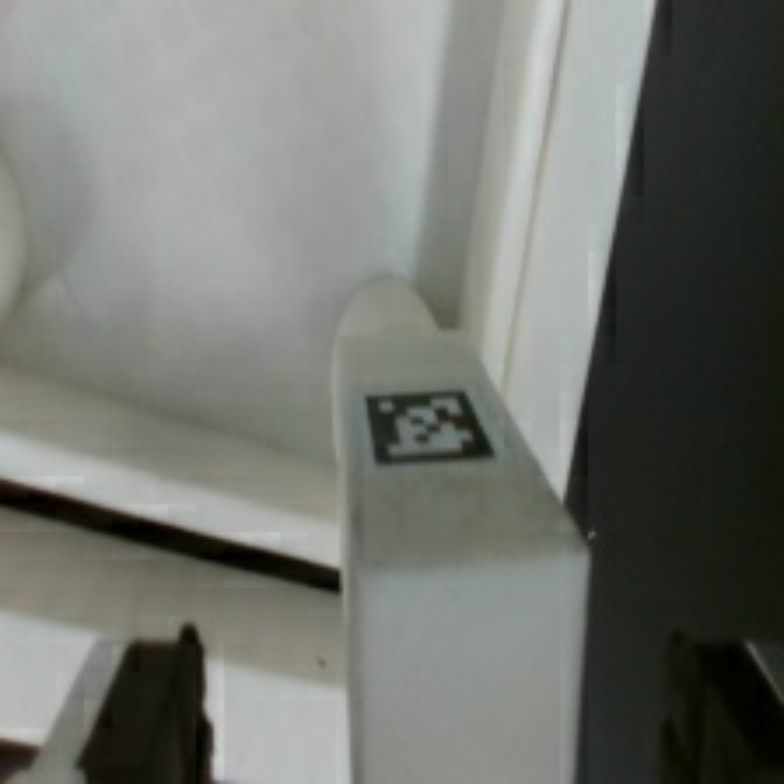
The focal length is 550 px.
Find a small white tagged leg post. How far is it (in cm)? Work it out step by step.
Position in the image: (439, 526)
Opposite edges: (345, 540), (576, 531)
Apparent size = √((576 - 345)² + (540 - 531)²) = 231 px
Physical size ≈ 3.0 cm
Depth = focal length × physical size / apparent size = 550 × 3.0 / 231 = 7.1 cm
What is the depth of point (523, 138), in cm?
13.2
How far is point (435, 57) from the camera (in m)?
0.152
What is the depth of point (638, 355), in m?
0.177
